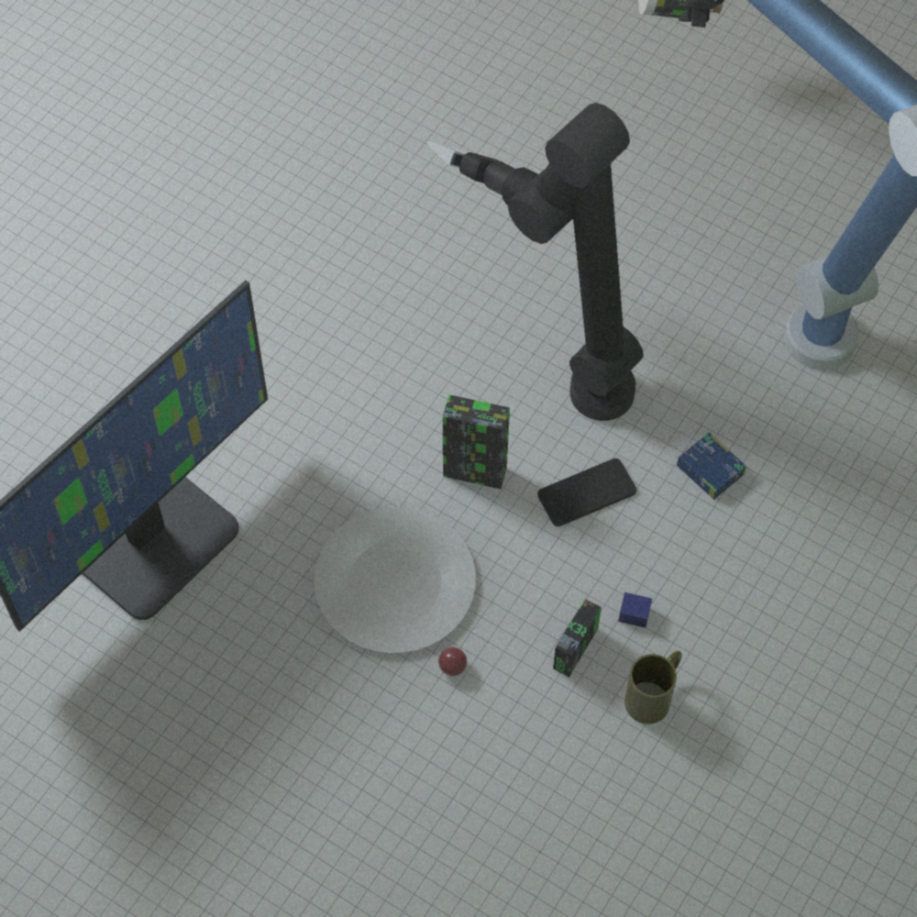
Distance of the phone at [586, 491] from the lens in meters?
Approx. 3.08 m
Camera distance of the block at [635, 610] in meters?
Approx. 2.95 m
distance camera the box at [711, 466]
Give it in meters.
Approx. 3.08 m
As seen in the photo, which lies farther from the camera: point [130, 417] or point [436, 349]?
Point [436, 349]
